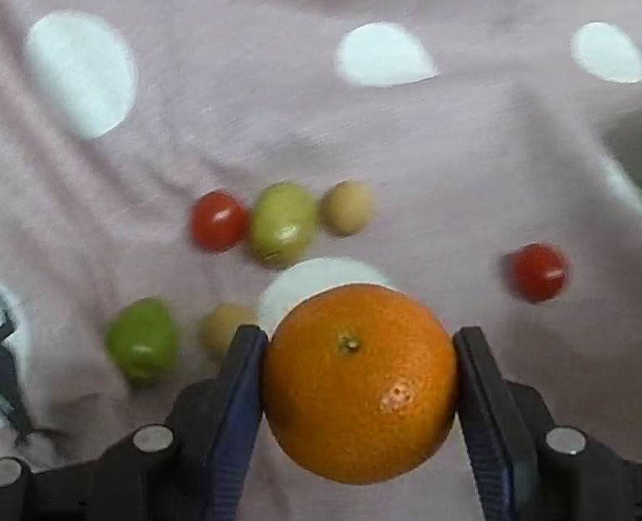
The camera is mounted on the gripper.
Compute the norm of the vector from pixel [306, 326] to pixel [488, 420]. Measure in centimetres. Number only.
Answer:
4.3
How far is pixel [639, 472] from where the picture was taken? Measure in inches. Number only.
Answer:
2.7
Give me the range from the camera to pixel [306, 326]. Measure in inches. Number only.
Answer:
4.4
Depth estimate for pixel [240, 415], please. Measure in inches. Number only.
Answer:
3.7
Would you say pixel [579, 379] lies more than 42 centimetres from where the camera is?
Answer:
no
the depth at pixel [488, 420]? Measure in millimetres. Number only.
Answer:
87
